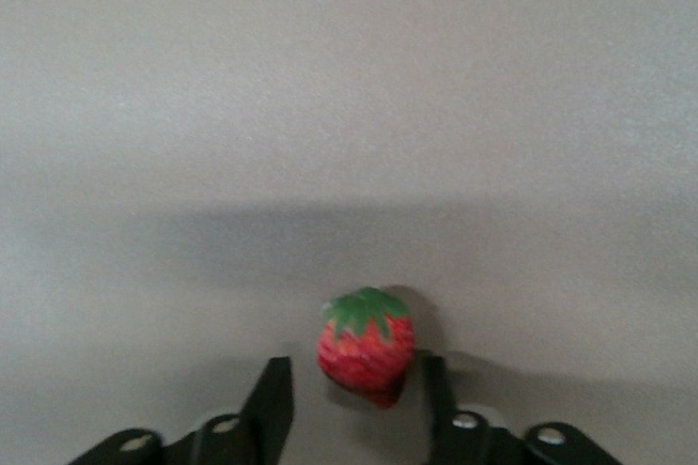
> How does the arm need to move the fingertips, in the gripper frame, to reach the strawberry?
Right: 0.4 centimeters / up: 2.0 centimeters / back: 1.8 centimeters
